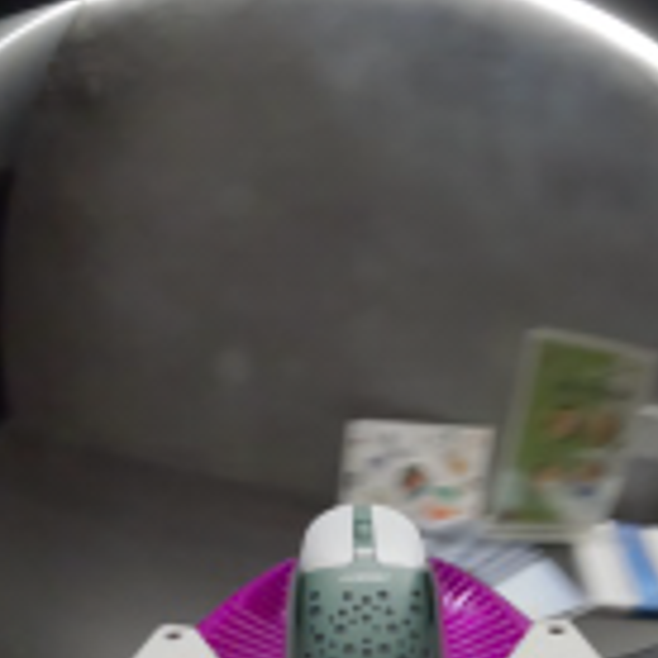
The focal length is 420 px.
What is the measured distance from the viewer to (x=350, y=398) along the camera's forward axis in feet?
1.94

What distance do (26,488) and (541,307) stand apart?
82.1cm

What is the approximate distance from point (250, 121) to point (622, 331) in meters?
0.65

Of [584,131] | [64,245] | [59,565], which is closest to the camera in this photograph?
[59,565]

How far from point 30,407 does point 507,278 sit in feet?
2.82

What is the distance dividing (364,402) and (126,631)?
1.431ft

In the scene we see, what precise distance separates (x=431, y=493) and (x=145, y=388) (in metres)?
0.47

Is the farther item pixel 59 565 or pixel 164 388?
pixel 164 388

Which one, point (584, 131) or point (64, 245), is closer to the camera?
point (584, 131)

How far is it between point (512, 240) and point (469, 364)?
0.19 m

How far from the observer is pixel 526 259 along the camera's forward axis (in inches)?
21.40

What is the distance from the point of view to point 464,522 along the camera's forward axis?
559mm

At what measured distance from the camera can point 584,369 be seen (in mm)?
481

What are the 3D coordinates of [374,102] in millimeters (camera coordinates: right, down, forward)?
(58, -329, 531)

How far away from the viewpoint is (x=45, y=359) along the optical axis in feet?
2.06

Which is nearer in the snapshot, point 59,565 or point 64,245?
point 59,565

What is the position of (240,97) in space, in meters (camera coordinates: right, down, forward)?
(-0.134, -0.354, 0.546)

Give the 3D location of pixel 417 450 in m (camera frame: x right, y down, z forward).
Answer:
(0.124, 0.168, 0.560)

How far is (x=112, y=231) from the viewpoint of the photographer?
0.59m

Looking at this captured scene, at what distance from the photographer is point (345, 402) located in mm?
594

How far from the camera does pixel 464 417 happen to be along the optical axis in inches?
22.97

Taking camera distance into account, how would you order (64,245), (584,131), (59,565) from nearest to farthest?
(59,565)
(584,131)
(64,245)

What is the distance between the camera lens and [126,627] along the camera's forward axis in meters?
0.30
